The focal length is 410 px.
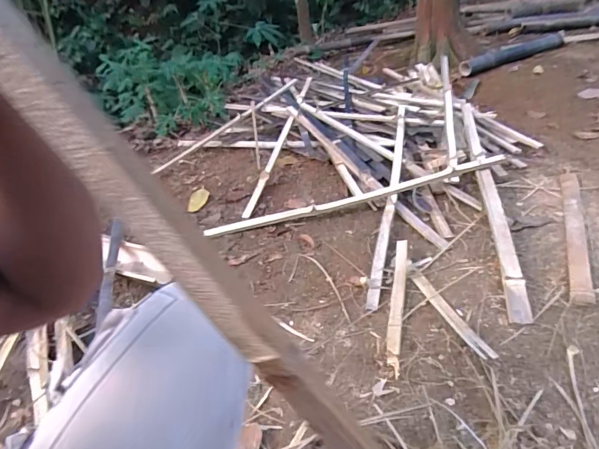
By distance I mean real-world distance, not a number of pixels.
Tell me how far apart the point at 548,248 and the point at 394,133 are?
0.65 m

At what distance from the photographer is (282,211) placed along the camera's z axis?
1.23m

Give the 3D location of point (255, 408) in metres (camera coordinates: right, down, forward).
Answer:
(-0.080, 0.334, 0.762)

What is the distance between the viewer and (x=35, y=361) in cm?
84.4

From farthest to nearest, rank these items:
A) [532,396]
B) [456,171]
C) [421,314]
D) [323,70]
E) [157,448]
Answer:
[323,70], [456,171], [421,314], [532,396], [157,448]

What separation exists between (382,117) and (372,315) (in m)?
0.86

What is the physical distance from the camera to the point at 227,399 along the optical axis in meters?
0.38

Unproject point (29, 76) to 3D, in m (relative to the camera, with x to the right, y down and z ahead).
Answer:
(-0.105, -0.058, 0.159)

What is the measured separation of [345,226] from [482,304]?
423 mm

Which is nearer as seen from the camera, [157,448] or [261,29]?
[157,448]

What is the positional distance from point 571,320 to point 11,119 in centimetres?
97.2

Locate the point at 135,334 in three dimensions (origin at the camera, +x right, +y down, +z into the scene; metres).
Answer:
(-0.157, 0.105, 0.399)

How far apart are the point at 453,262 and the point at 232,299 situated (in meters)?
0.90

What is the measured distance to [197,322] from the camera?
1.258 feet

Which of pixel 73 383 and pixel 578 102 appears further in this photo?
pixel 578 102

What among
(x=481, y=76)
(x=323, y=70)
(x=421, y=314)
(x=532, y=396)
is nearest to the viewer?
(x=532, y=396)

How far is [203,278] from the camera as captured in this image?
8.17 inches

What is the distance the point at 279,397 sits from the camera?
2.554 feet

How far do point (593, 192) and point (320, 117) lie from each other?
90.4 cm

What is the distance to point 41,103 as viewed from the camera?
165 millimetres

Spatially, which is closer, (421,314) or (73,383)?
(73,383)

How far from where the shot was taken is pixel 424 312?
0.90m

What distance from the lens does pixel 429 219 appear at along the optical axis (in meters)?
1.14
